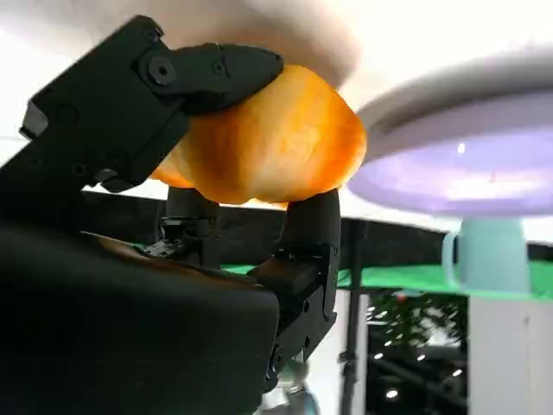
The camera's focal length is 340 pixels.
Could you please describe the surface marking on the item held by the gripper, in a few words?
Mottled golden-orange and pale patches
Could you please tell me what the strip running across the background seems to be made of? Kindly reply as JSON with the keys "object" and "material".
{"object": "green strip", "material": "possibly fabric or plastic"}
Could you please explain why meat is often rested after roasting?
Resting lets the juices settle and redistribute, so less is lost when the meat is sliced.
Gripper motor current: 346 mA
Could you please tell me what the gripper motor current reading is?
The gripper motor current reading is 346 mA.
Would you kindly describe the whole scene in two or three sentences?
A black robotic gripper is holding a golden-brown, bread-like item. To the right are a pale purple plate and a light teal mug. Behind them is a green strip, with white panels and a dark area containing small bright lights.
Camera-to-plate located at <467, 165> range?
24.3 cm.
